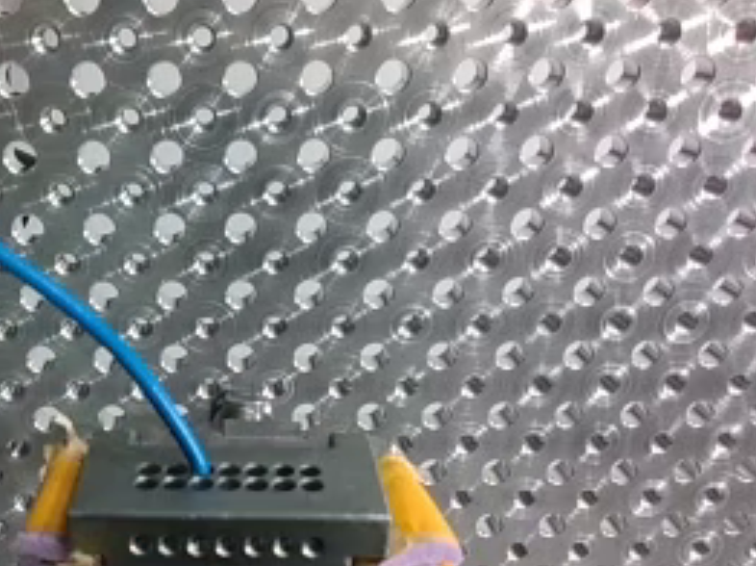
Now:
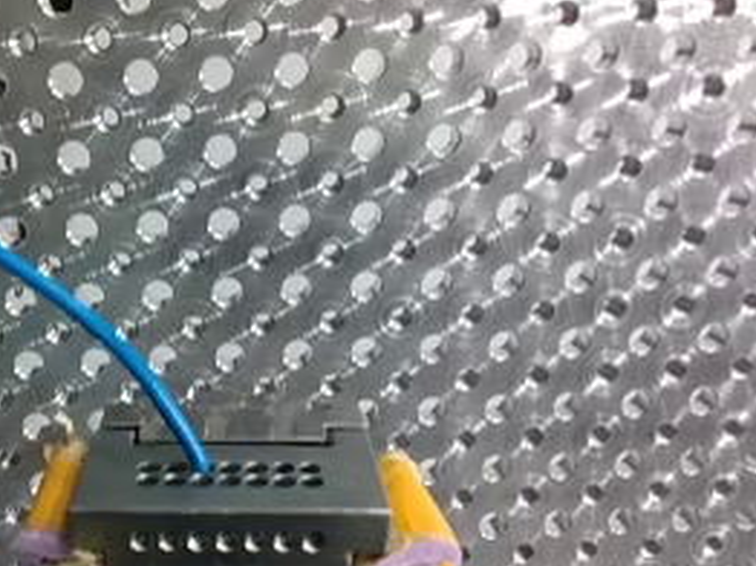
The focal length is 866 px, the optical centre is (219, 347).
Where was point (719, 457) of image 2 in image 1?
[712, 467]
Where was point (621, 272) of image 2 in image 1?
[629, 289]
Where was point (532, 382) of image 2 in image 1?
[535, 391]
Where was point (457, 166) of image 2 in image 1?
[474, 179]
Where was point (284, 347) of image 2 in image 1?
[294, 350]
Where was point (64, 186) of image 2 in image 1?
[83, 184]
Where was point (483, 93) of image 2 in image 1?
[502, 108]
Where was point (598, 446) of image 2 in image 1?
[596, 453]
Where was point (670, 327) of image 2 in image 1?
[673, 343]
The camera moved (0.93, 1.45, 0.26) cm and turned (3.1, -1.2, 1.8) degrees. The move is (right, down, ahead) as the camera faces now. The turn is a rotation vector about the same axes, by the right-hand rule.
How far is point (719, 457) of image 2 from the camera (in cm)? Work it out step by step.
In image 1: (712, 467)
Lens distortion: small
With the camera's turn undone = (712, 467) rotated by (-3.1, 1.2, -1.8) degrees = (745, 501)
Parallax in y = 501 - 457 = 44 px
Pixels from centre = 501 - 347 = 154 px
Depth = (focal length * move down - pixels from centre * move ahead) / parallax = (866 * 1.45 - 154 * 0.26) / 44 = (1255.7 - 40.04) / 44 = 1215.66 / 44 = 27.6 cm
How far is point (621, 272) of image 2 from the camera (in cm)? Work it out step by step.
In image 1: (629, 289)
Lens distortion: small
With the camera's turn undone = (629, 289) rotated by (-3.1, 1.2, -1.8) degrees = (649, 322)
Parallax in y = 322 - 272 = 50 px
Pixels from centre = 322 - 347 = -25 px
Depth = (focal length * move down - pixels from centre * move ahead) / parallax = (866 * 1.45 - (-25) * 0.26) / 50 = (1255.7 - (-6.5)) / 50 = 1262.2 / 50 = 25.2 cm
